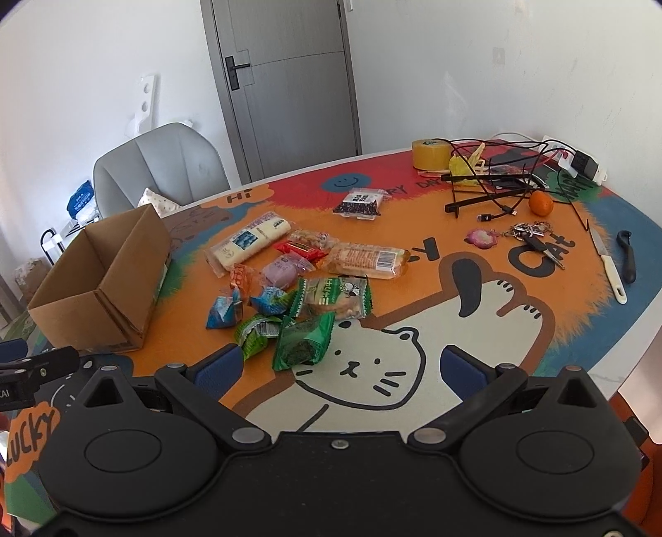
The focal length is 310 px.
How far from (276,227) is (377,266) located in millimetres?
170

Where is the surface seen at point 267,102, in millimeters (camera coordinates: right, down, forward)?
(-463, -1087, 1728)

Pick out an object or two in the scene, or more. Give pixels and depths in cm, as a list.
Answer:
- long white pack (253, 242): 41.1 cm
- dark pack (360, 203): 43.9 cm

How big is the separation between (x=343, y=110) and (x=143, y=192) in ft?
4.927

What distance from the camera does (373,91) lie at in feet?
5.163

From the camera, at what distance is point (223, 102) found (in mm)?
1630

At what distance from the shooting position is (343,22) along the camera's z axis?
1.508 metres

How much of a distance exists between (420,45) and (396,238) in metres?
1.082

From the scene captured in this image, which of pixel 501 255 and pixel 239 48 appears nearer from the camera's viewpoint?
pixel 501 255

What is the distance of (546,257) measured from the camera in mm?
342

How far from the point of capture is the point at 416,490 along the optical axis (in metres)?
0.042

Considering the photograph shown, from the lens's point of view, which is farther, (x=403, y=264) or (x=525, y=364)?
(x=403, y=264)

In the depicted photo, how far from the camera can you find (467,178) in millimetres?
512

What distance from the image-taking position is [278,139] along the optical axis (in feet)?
6.233

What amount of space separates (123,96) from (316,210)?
1863 mm

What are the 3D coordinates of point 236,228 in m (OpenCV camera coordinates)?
(-0.173, -0.074, 0.494)

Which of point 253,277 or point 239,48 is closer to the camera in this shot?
point 253,277

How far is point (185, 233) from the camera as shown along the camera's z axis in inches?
20.24
